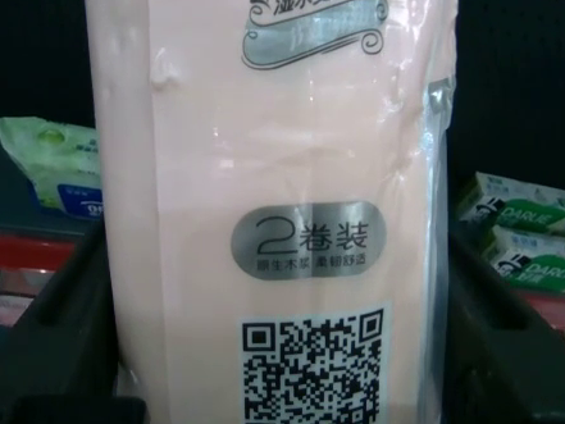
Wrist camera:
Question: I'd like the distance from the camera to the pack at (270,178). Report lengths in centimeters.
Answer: 7.2 cm

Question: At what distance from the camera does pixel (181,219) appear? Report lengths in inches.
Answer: 2.9 in

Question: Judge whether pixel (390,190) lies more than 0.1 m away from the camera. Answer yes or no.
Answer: No

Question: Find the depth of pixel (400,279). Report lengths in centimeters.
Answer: 8.4 cm

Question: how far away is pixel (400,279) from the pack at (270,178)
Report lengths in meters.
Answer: 0.033 m

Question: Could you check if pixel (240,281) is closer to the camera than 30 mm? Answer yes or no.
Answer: No

